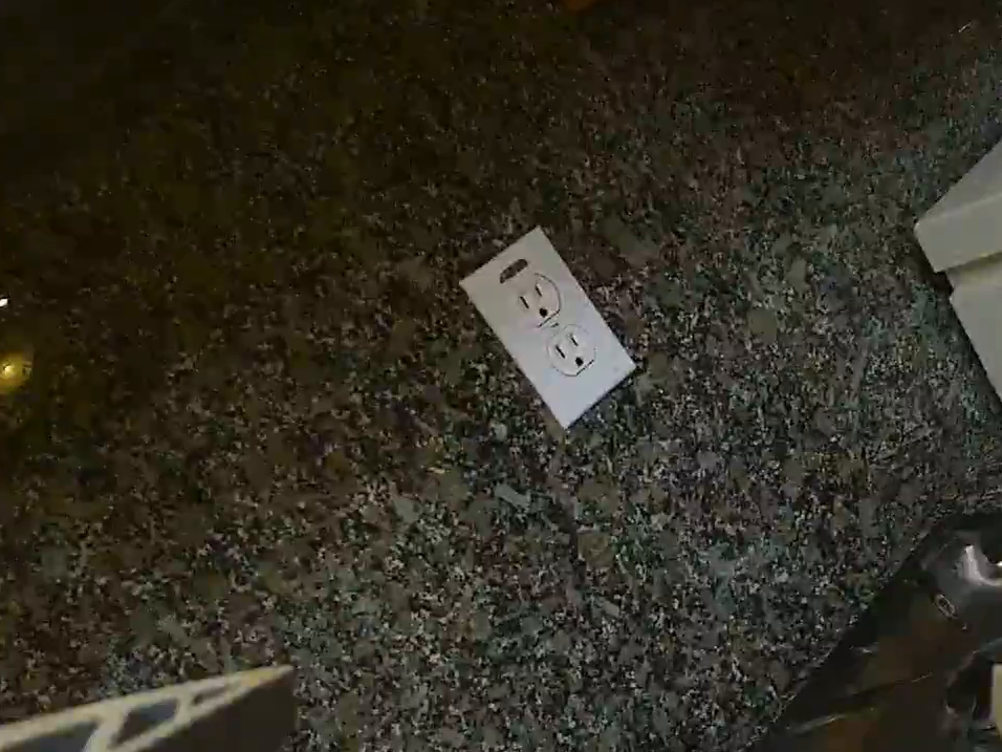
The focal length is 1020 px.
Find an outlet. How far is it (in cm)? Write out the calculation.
Location: (525, 292)
Edge pixels: (499, 255), (600, 399)
Size in the image = √((600 − 499)² + (399 − 255)²) = 176 px
Physical size ≈ 11.2 cm
Distance from the camera = focal length × physical size ÷ size in the image = 1020 × 11.2 ÷ 176 = 64.9 cm
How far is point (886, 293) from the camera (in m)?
0.81
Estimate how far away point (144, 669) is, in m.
0.50
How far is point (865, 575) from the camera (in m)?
0.76
